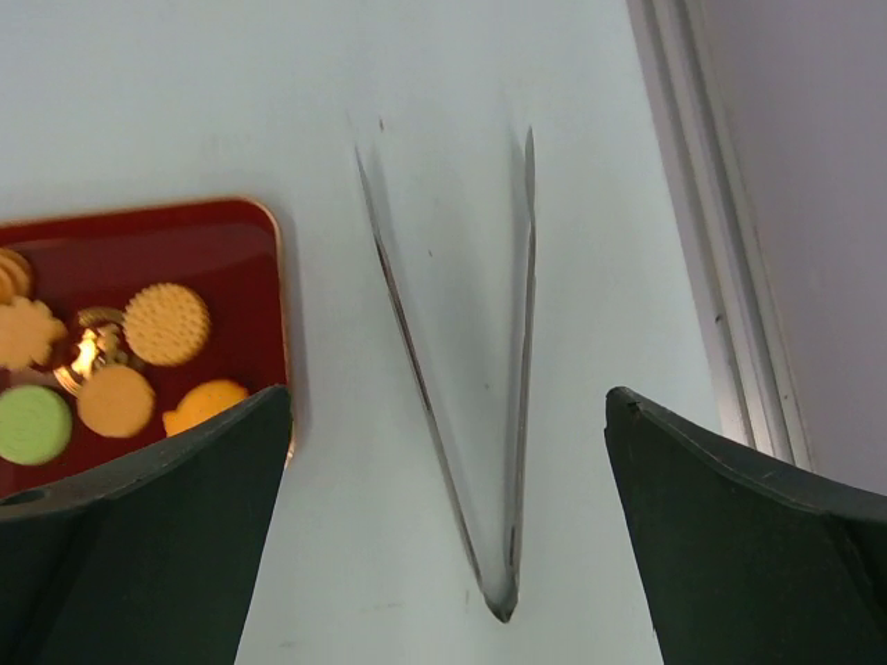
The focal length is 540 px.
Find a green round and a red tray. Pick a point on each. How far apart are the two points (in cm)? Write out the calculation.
Green round: at (35, 416), depth ≈ 30.5 cm
Red tray: at (216, 248), depth ≈ 32.6 cm
Difference in the image plane ≈ 13.7 cm
Depth difference = 32.6 - 30.5 = 2.1 cm
Straight-line distance = sqrt(difference in the image plane^2 + depth difference^2) = sqrt(13.7^2 + 2.1^2) = 13.9 cm
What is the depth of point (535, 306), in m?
0.325
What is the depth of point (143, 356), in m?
0.308
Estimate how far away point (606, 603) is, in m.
0.304
